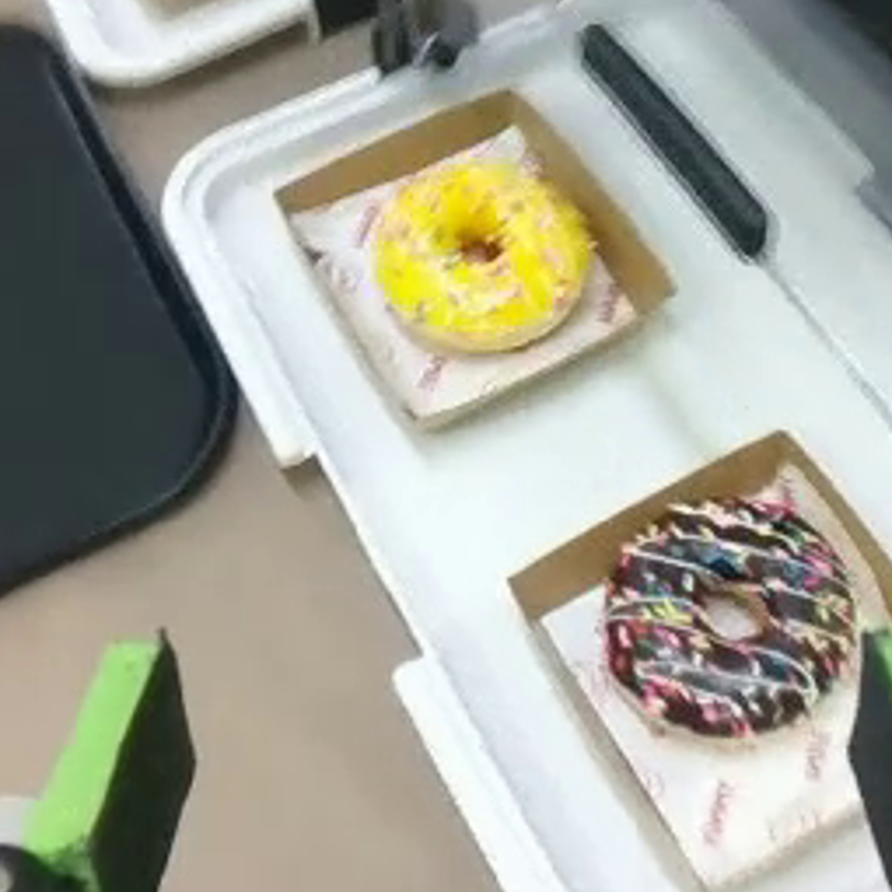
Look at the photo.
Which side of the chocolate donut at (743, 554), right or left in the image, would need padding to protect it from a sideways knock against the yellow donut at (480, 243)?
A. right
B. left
B.
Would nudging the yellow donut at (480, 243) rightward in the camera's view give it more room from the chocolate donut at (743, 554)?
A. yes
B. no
B.
